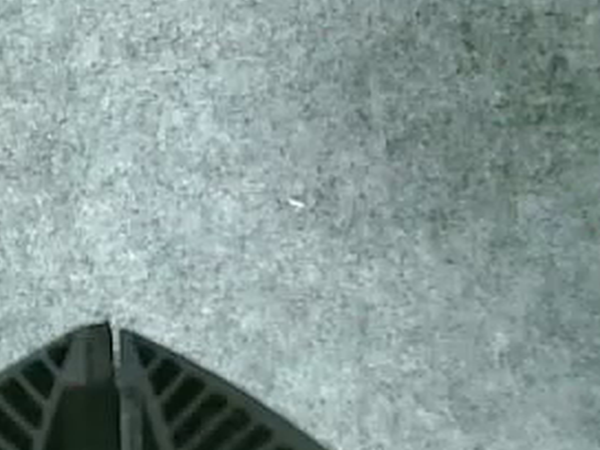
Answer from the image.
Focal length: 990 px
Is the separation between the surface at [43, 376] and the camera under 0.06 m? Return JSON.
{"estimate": false}
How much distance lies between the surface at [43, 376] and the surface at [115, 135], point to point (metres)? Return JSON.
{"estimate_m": 0.114}
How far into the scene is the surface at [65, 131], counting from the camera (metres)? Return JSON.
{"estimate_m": 0.225}
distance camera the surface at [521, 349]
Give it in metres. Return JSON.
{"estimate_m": 0.219}
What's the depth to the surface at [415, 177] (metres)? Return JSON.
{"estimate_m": 0.221}
